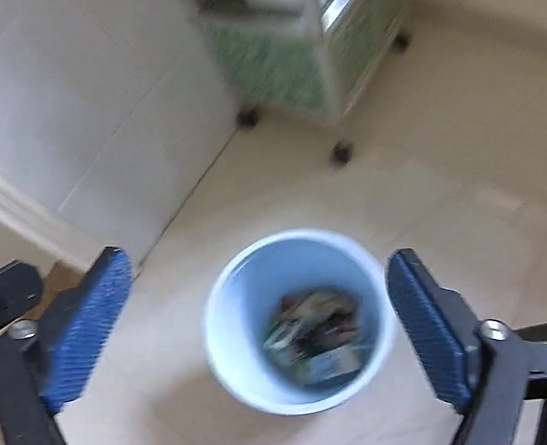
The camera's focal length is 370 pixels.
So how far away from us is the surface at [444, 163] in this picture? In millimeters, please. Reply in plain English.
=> 779 millimetres from the camera.
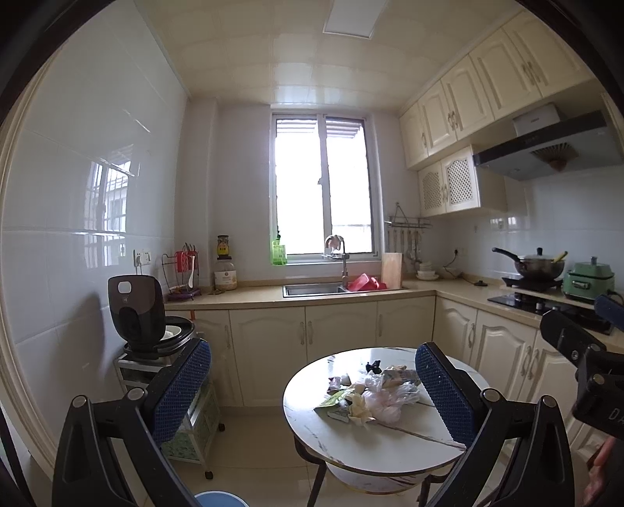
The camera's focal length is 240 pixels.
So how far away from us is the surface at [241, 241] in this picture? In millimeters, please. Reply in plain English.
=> 1748 millimetres from the camera.
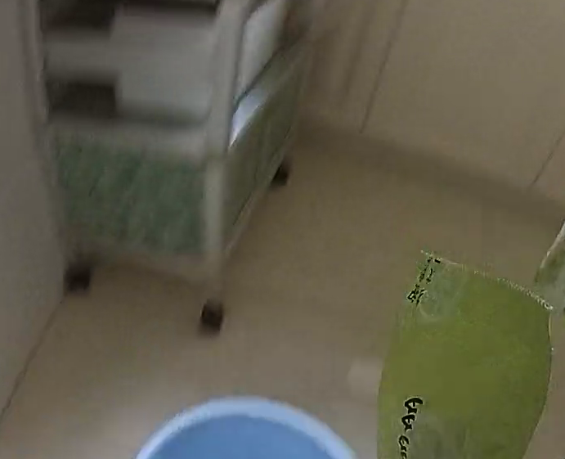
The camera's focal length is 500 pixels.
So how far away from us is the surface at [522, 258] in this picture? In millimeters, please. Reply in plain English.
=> 1113 millimetres from the camera.
